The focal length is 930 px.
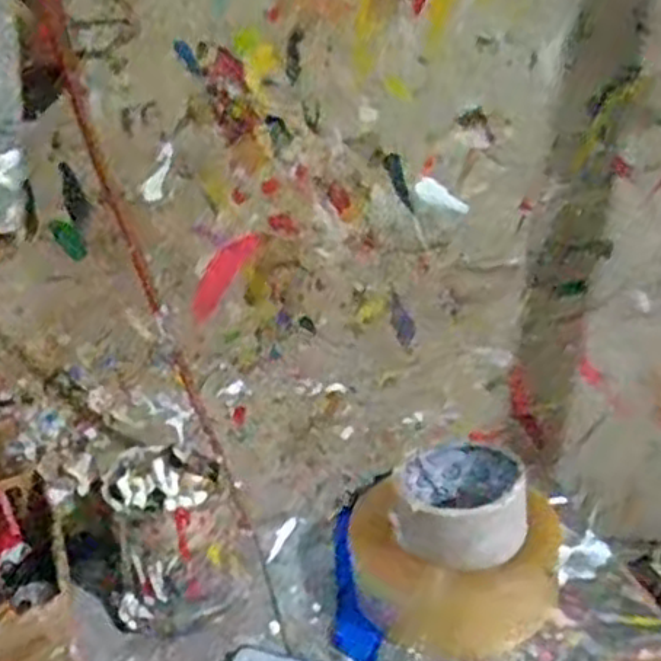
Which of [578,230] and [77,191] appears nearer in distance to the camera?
[77,191]

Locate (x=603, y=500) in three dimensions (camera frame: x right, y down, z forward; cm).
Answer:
(23.3, 14.5, 80.0)

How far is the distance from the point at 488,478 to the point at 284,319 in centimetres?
17.8

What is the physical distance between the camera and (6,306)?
588mm

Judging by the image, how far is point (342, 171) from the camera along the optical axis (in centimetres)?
60.8

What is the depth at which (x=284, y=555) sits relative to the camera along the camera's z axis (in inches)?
26.40

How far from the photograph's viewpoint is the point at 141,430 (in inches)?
25.57

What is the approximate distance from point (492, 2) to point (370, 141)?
0.362ft

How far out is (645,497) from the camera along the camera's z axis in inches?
31.82

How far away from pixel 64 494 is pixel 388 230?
0.969 ft

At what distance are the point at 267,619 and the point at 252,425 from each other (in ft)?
0.452

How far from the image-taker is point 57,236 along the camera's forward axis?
577mm

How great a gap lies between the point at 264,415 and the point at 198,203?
0.168 m

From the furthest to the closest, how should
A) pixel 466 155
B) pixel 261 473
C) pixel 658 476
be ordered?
pixel 658 476, pixel 261 473, pixel 466 155

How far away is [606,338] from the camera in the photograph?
2.371 feet

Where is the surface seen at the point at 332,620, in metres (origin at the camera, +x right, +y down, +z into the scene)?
(0.001, 0.196, 0.620)

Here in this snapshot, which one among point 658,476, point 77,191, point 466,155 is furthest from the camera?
point 658,476

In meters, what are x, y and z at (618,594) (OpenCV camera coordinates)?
(0.190, 0.175, 0.617)

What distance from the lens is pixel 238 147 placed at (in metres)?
0.576

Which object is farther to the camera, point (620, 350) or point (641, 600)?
point (620, 350)

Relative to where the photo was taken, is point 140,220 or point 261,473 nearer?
point 140,220

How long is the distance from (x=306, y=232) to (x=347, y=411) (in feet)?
0.485

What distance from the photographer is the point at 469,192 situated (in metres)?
0.638
